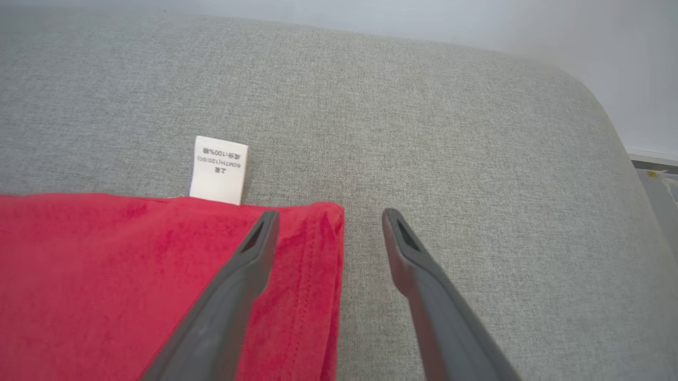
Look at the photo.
What's the distance to point 586,341 from the camera position? (in mm) Number only. -> 142
Point 299,217 is less than 68 mm from camera, true? (Y/N) -> N.
Of the two, point 344,161 and point 581,130, which one is farther back? -> point 581,130
In this image, which is closer: point 121,311 or point 491,155? -> point 121,311
